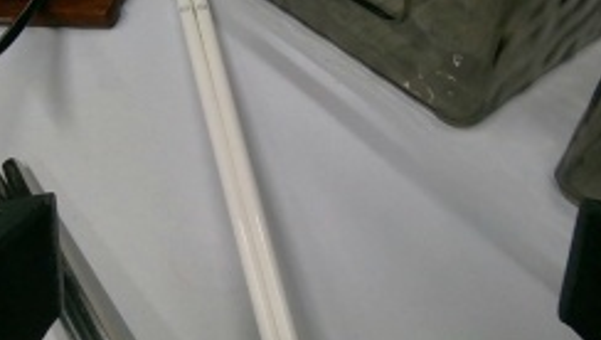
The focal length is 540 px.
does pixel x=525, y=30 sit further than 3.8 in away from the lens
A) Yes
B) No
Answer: A)
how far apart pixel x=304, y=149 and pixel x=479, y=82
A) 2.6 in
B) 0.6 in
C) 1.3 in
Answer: A)
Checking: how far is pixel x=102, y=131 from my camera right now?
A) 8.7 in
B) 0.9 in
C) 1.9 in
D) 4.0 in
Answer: A)
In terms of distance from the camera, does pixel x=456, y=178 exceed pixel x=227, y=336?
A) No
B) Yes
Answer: B)
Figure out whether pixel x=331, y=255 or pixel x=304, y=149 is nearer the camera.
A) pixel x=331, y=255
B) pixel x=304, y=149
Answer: A)
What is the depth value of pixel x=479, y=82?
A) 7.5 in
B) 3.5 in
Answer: A)
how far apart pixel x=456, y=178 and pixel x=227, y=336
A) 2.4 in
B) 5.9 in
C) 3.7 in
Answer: C)
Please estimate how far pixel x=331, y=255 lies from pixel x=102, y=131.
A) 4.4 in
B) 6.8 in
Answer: A)
